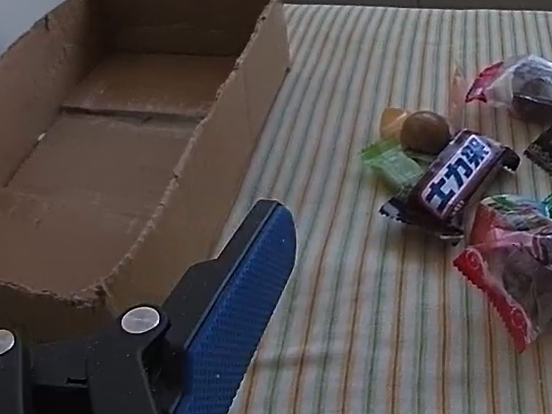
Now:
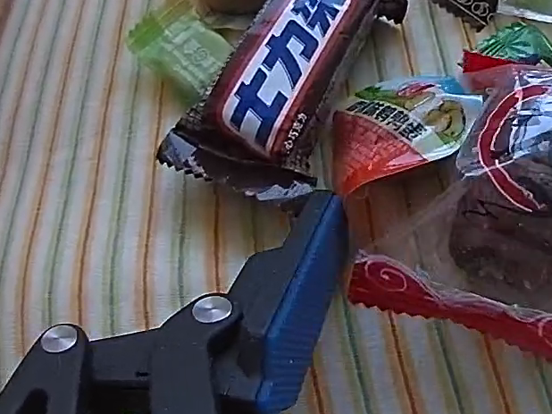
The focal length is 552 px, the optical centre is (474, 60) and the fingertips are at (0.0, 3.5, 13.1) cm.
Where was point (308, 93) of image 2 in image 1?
[465, 193]
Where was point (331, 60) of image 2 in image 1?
[478, 180]
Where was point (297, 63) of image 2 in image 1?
[461, 178]
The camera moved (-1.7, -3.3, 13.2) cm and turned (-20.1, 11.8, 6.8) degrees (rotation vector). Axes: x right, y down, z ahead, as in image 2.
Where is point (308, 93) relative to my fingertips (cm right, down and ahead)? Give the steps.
Same point in image 1: (465, 193)
Lens distortion: small
With the camera's turn undone = (465, 193) rotated by (20.1, -11.8, -6.8) degrees = (354, 4)
Shift in y = 4 - 93 = -89 px
Pixels from centre = 4 - 60 = -56 px
Depth = (focal length · move down - pixels from centre · move ahead) / shift = (552 · (-3.3) - (-56) · 13.2) / (-89) = (-1821.6 - (-739.2)) / (-89) = -1082.4 / (-89) = 12.2 cm
Right of the camera = (x - centre x) · depth / focal length = (308 - 474) · 12.2 / 552 = -3.7 cm
Down from the camera = (y - centre y) · depth / focal length = (93 - 60) · 12.2 / 552 = 0.7 cm
From the fingertips = (right, down, depth) - fingertips = (-3.7, 0.7, 12.2) - (0.0, 3.5, 13.1) = (-3.7, -2.8, -0.9) cm
Between the fingers? no
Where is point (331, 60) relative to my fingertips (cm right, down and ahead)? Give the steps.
Same point in image 1: (478, 180)
Lens distortion: small
With the camera's turn undone = (478, 180) rotated by (20.1, -11.8, -6.8) degrees = (365, -10)
Shift in y = -10 - 60 = -70 px
Pixels from centre = -10 - 60 = -70 px
Depth = (focal length · move down - pixels from centre · move ahead) / shift = (552 · (-3.3) - (-70) · 13.2) / (-70) = (-1821.6 - (-924)) / (-70) = -897.6 / (-70) = 12.8 cm
Right of the camera = (x - centre x) · depth / focal length = (331 - 474) · 12.8 / 552 = -3.3 cm
Down from the camera = (y - centre y) · depth / focal length = (60 - 60) · 12.8 / 552 = 0.0 cm
From the fingertips = (right, down, depth) - fingertips = (-3.3, 0.0, 12.8) - (0.0, 3.5, 13.1) = (-3.3, -3.5, -0.3) cm
Between the fingers? no
